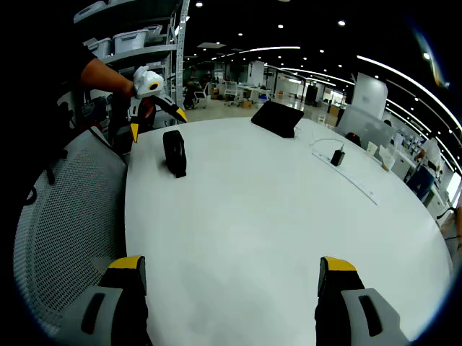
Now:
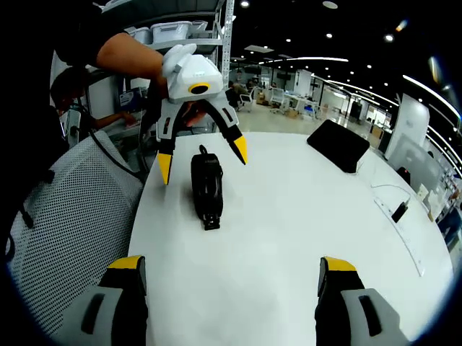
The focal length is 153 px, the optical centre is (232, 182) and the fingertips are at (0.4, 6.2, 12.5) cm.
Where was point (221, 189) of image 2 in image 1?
[184, 149]
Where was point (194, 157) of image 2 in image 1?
[164, 134]
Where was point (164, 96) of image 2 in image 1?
[132, 95]
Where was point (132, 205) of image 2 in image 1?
[121, 180]
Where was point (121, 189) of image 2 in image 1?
[112, 166]
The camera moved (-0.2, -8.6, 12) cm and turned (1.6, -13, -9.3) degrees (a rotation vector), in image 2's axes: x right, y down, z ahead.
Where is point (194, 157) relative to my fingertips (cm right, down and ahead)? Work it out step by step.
In image 1: (164, 134)
Lens distortion: too large to triangulate
Depth by eye ≈ 23.5 cm
Right of the camera ≈ -6.0 cm
Down from the camera ≈ -4.0 cm
From the fingertips = (right, down, depth) - fingertips = (-6.0, -4.0, 23.5) - (0.4, 6.2, 12.5) = (-6.4, -10.2, 11.0) cm
Between the fingers? no
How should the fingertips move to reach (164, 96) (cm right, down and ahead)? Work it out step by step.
In image 1: (132, 95)
Lens distortion: too large to triangulate
Depth by eye ≈ 19.4 cm
Right of the camera ≈ -10.5 cm
Down from the camera ≈ -13.5 cm
From the fingertips = (right, down, depth) - fingertips = (-10.5, -13.5, 19.4) - (0.4, 6.2, 12.5) = (-10.9, -19.7, 6.9) cm
Between the fingers? no
